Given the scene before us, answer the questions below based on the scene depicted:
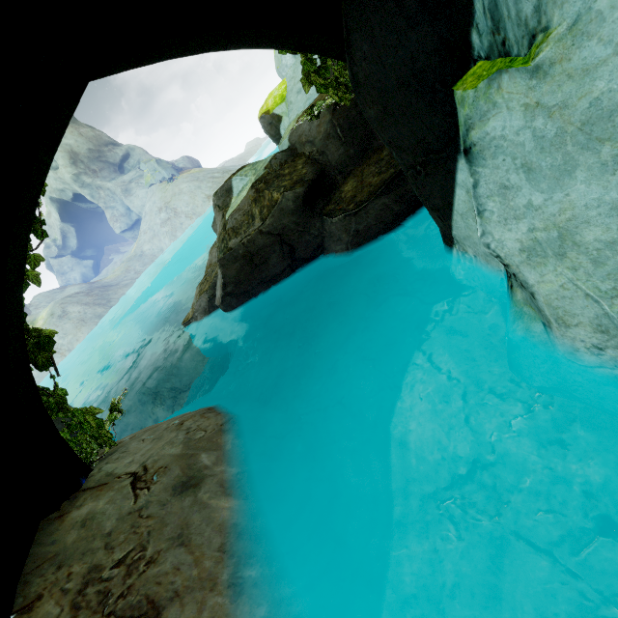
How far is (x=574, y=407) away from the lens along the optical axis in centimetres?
262

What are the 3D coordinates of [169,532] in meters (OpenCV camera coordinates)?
(-1.36, 2.18, 3.02)

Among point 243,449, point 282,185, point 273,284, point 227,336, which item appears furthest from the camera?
point 227,336

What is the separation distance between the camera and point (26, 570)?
2850mm

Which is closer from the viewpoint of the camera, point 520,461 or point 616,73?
point 616,73

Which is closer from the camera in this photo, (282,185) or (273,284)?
(282,185)

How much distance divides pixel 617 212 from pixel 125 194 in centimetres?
6368

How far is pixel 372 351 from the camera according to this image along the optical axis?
4.18m

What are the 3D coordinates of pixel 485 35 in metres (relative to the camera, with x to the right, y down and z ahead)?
(0.95, -1.47, 1.66)

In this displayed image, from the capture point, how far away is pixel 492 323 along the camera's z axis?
137 inches

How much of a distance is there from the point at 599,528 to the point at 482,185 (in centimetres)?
251

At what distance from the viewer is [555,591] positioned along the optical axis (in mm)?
2086

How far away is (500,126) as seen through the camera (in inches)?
63.7

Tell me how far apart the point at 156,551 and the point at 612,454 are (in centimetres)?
391

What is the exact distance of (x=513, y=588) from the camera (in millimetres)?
2191

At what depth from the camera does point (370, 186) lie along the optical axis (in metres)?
4.91

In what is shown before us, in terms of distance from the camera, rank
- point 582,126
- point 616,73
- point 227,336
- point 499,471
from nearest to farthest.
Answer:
point 616,73 < point 582,126 < point 499,471 < point 227,336

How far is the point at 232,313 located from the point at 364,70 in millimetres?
5745

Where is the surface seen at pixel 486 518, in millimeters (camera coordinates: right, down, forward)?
(1478, 1744, 2578)

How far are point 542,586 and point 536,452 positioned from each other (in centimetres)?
90

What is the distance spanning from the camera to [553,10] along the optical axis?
46.9 inches

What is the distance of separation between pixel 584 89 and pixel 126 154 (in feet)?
237

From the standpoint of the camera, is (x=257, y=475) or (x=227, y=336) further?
(x=227, y=336)
